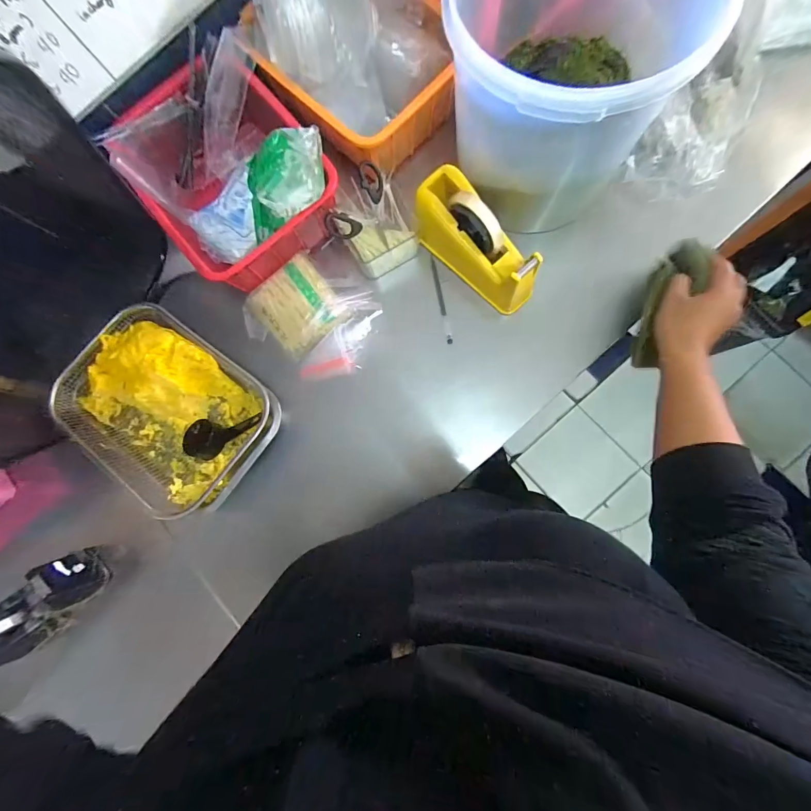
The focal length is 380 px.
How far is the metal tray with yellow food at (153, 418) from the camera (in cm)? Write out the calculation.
Edges: (89, 343), (241, 479)
Physical size: about 30.0 cm
Apparent size = sqrt((241 - 89)^2 + (479 - 343)^2) = 204 px
Depth = focal length * physical size / apparent size = 380 * 30.0 / 204 = 55.9 cm
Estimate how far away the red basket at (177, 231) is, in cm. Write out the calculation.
Edges: (169, 77), (307, 251)
Physical size: about 31.8 cm
Apparent size = sqrt((307 - 169)^2 + (251 - 77)^2) = 222 px
Depth = focal length * physical size / apparent size = 380 * 31.8 / 222 = 54.4 cm
